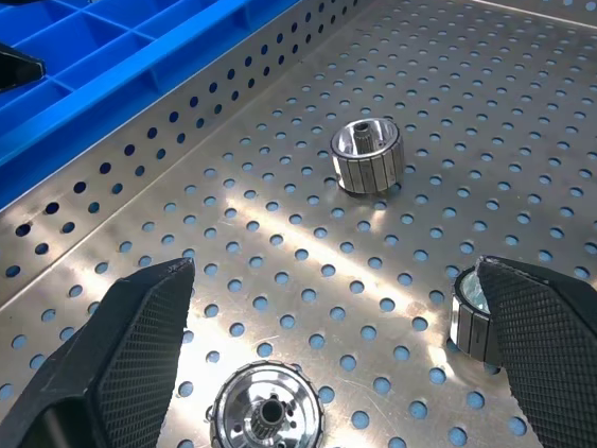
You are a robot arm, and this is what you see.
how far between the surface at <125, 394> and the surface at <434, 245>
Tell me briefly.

Measured point to point, the surface at <125, 394> and the surface at <434, 245> are 0.176 m apart.

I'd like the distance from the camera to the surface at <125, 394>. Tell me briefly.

The estimated depth of the surface at <125, 394> from the camera is 0.063 m.

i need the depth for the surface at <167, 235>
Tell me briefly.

The surface at <167, 235> is at a depth of 0.224 m.

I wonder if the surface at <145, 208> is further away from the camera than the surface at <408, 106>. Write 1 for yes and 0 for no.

0

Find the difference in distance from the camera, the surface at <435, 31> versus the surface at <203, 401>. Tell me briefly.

The difference in camera distance, the surface at <435, 31> minus the surface at <203, 401>, is 0.151 m.

